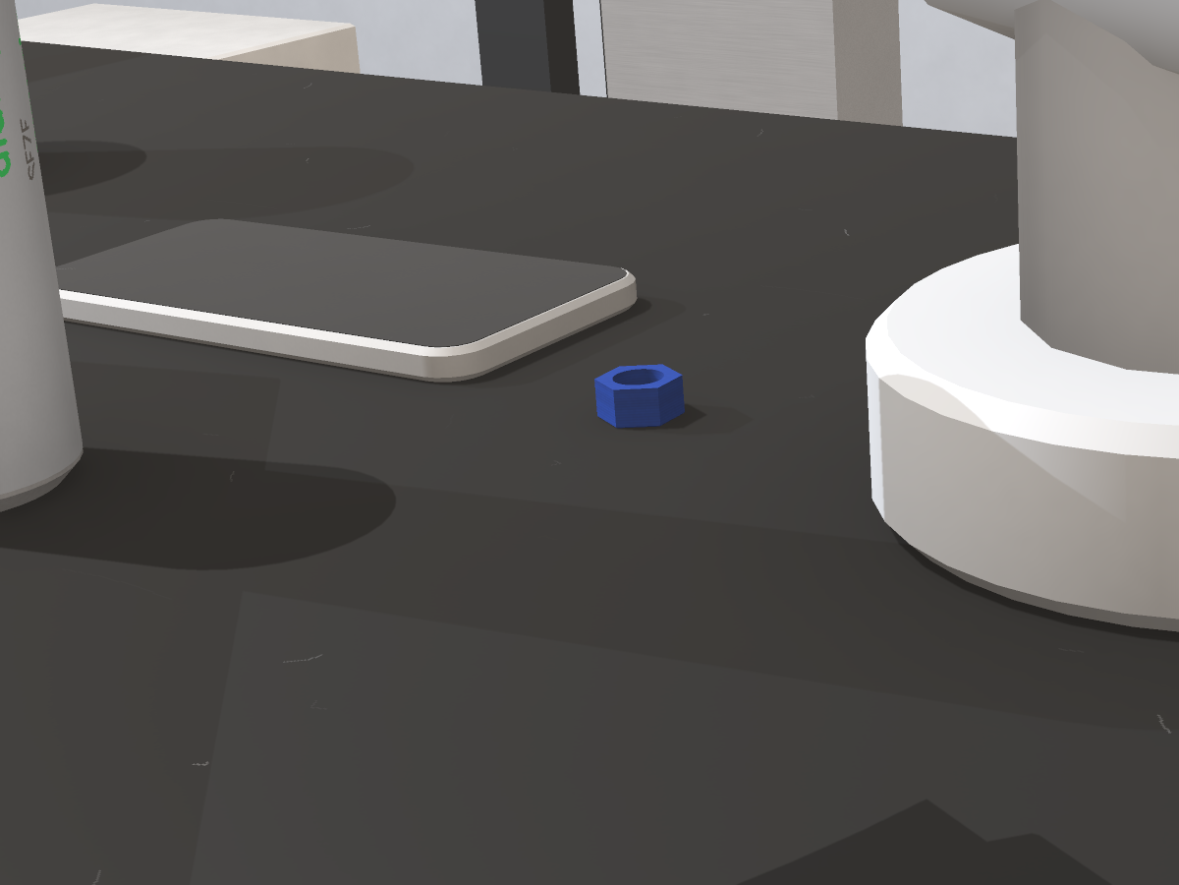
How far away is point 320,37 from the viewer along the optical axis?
9.431ft

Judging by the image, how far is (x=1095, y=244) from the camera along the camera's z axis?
40.8cm

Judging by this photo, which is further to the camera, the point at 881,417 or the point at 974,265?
the point at 974,265

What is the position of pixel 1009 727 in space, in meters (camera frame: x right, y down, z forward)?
(0.063, 0.042, 0.366)

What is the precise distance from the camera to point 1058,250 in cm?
41.6

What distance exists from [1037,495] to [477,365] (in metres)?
0.18

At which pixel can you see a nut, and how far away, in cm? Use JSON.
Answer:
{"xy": [640, 395], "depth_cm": 50.7}

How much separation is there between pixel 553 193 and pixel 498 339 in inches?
6.66

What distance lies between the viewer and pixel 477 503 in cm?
47.4

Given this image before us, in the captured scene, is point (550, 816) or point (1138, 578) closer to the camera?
point (550, 816)

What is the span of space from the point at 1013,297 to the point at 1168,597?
85 millimetres

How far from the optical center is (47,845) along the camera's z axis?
1.161 feet

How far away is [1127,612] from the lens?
39.1cm

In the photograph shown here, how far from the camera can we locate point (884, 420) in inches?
16.89

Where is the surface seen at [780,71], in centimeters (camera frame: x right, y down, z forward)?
(12.9, -25.0, 165.4)

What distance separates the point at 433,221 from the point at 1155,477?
345mm

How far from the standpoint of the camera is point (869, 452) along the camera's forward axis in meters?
0.48
